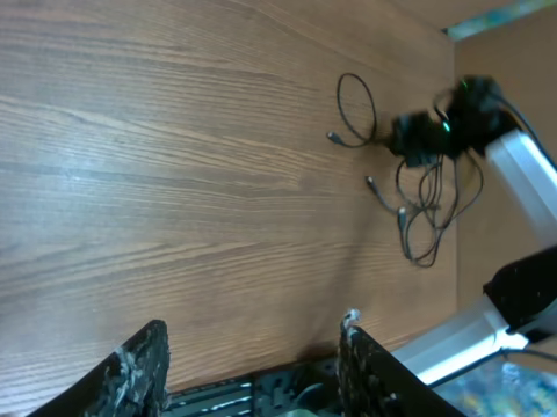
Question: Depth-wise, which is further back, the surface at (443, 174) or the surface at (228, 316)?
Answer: surface at (443, 174)

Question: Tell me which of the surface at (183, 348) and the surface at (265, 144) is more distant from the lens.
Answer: surface at (265, 144)

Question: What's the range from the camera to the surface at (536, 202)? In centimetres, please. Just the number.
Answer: 47.5

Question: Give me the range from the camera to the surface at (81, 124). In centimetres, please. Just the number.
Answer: 45.0

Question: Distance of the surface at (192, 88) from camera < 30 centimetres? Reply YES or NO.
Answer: NO.

